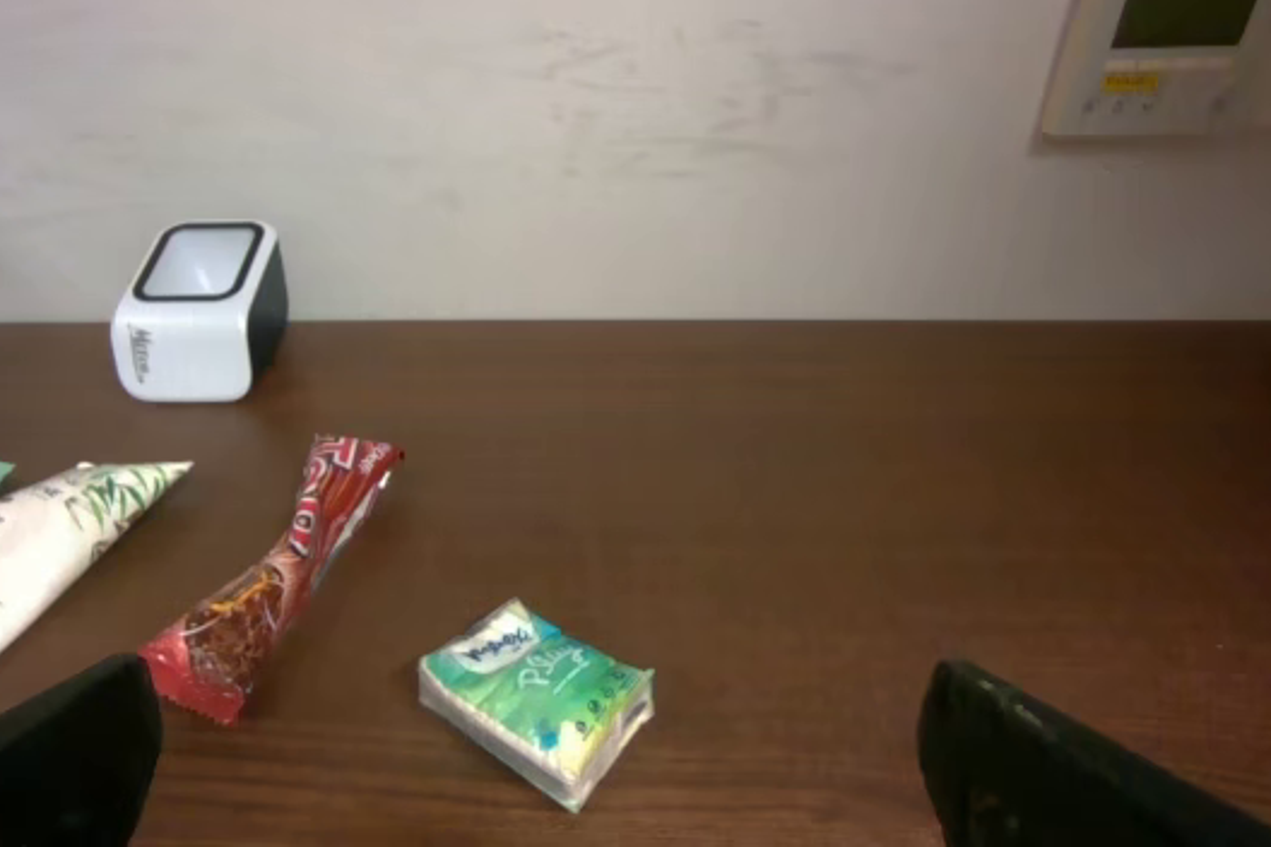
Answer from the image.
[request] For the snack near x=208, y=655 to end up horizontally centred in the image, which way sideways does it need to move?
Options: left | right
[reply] right
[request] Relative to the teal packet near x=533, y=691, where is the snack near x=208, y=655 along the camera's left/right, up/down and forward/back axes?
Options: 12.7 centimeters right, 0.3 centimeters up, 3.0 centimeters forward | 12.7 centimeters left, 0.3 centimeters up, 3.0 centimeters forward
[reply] 12.7 centimeters left, 0.3 centimeters up, 3.0 centimeters forward
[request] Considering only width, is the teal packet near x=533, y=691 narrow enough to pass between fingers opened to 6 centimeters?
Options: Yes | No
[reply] Yes
